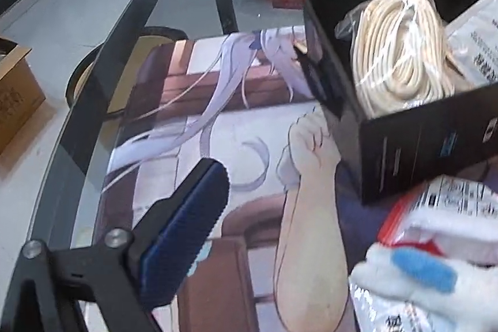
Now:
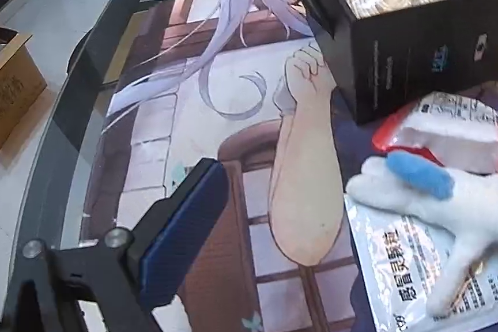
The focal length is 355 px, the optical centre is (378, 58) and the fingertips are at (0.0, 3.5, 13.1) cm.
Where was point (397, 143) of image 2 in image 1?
[403, 238]
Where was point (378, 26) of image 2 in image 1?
[388, 122]
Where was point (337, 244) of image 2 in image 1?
[341, 325]
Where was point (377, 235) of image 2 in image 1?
[380, 318]
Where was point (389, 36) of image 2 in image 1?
[398, 128]
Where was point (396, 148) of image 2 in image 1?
[402, 244]
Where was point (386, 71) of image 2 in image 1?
[394, 161]
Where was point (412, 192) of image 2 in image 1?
[416, 283]
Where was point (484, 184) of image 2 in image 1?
[486, 279]
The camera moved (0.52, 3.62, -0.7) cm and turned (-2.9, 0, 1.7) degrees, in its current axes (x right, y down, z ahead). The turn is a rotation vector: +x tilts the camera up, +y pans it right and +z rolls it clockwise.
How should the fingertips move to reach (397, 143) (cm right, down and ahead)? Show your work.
Match in image 1: (403, 238)
Lens distortion: too large to triangulate
Estimated depth: about 16.1 cm
Right of the camera = (x - centre x) * depth / focal length = (397 - 378) * 16.1 / 355 = 0.9 cm
Down from the camera = (y - centre y) * depth / focal length = (143 - 58) * 16.1 / 355 = 3.9 cm
From the fingertips = (right, down, depth) - fingertips = (0.9, 3.9, 16.1) - (0.0, 3.5, 13.1) = (0.9, 0.4, 3.0) cm
Between the fingers? no
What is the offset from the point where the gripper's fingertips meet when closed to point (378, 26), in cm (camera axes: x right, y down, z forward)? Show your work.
Match in image 1: (388, 122)
Lens distortion: small
Without the rotation = (388, 122) rotated by (2.9, 0, -1.7) degrees = (390, 103)
Disparity in y = 103 - 26 = 77 px
Pixels from centre = 103 - 58 = 45 px
Depth = (focal length * move down - pixels from centre * move ahead) / disparity = (355 * 3.62 - 45 * (-0.7)) / 77 = (1285.1 - (-31.5)) / 77 = 1316.6 / 77 = 17.1 cm
Right of the camera = (x - centre x) * depth / focal length = (378 - 378) * 17.1 / 355 = 0.0 cm
Down from the camera = (y - centre y) * depth / focal length = (26 - 58) * 17.1 / 355 = -1.5 cm
From the fingertips = (right, down, depth) - fingertips = (0.0, -1.5, 17.1) - (0.0, 3.5, 13.1) = (0.0, -5.0, 4.0) cm
Between the fingers? no
